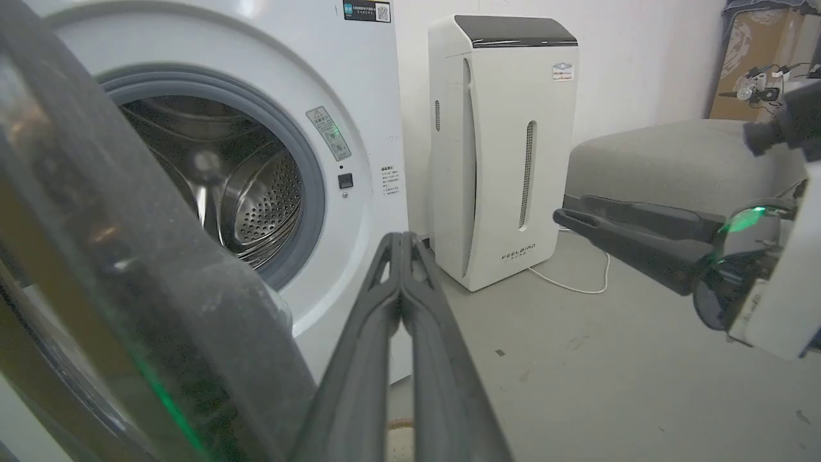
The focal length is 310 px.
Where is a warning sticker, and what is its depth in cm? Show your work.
Position in the image: (317, 114)
Edges: (314, 109), (346, 157)
Span in the image = √((346 - 314)² + (157 - 109)²) = 58 px
True span ≈ 7.9 cm
Depth = focal length × true span / span in the image = 310 × 7.9 / 58 = 42.2 cm
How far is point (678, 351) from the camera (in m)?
0.729
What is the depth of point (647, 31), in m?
1.392
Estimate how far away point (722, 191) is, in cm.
91.6
